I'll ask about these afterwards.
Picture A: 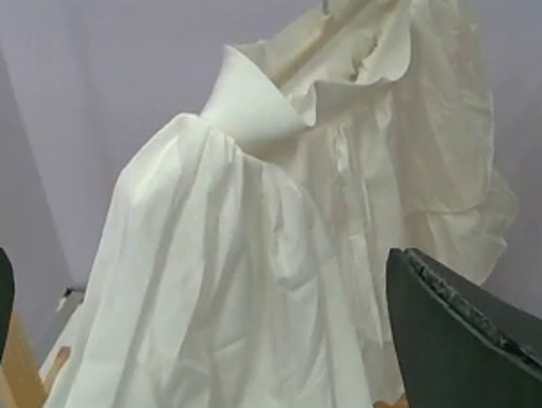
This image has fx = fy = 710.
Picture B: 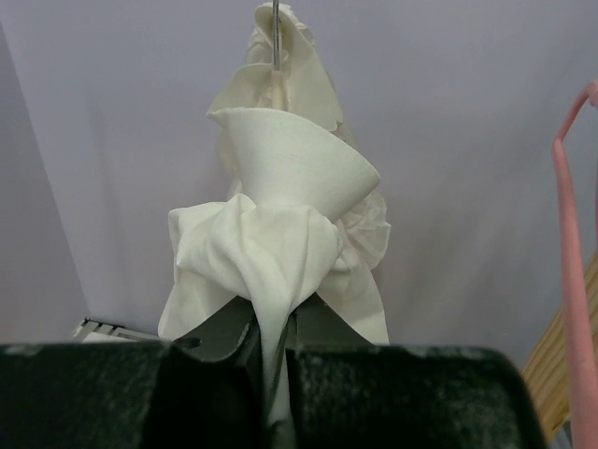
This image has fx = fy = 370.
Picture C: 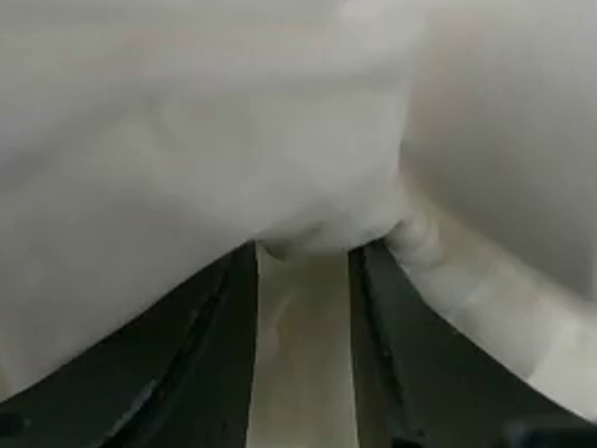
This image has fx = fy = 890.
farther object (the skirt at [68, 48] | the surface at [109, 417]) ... the skirt at [68, 48]
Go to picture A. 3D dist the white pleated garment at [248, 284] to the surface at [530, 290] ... 56.4 cm
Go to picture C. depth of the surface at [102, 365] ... 9.2 cm
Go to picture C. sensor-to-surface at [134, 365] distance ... 9.2 cm
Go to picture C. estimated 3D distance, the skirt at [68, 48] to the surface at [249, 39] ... 2.7 cm
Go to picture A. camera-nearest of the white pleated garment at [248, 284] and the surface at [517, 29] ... the white pleated garment at [248, 284]
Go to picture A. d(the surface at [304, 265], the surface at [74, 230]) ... 67.5 cm
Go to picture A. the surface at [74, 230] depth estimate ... 95.9 cm
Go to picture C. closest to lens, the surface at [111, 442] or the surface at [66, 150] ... the surface at [111, 442]
